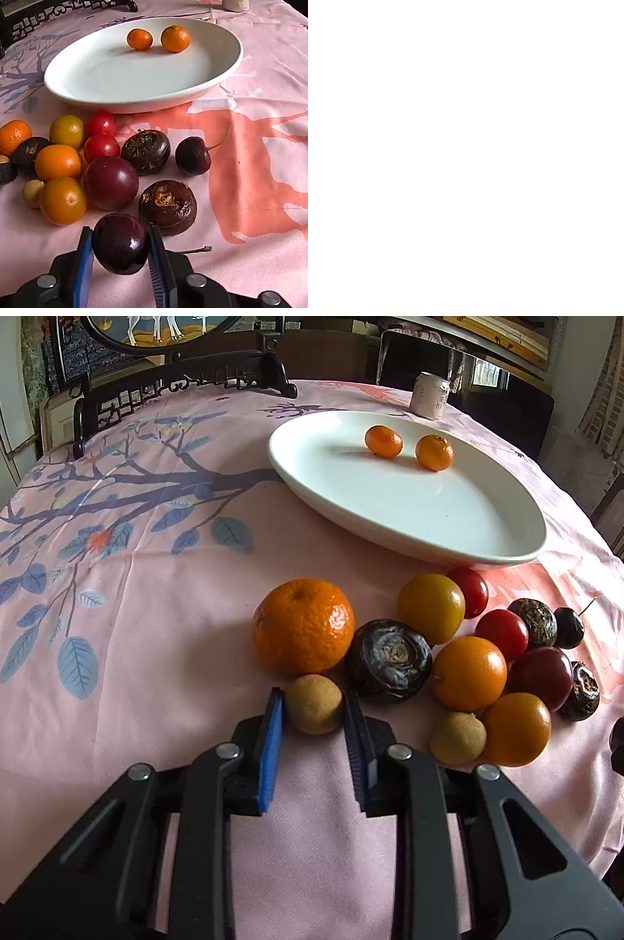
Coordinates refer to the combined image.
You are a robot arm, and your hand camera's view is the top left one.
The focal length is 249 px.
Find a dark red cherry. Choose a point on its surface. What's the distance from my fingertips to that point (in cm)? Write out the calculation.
Where the fingertips would meet: at (124, 239), depth ≈ 12.9 cm
Dark red cherry: at (120, 249), depth ≈ 10.9 cm
Ahead = object depth − fingertip depth = 10.9 − 12.9 = -2.0 cm
Right of the fingertips ≈ -0.2 cm
Down from the fingertips ≈ -0.1 cm
Straight-line distance = √(ahead² + right² + down²) = √((-2.0)² + (-0.2)² + (-0.1)²) = 2.0 cm
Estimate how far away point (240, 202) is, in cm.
16.3
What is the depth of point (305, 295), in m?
0.104
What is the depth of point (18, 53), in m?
0.519
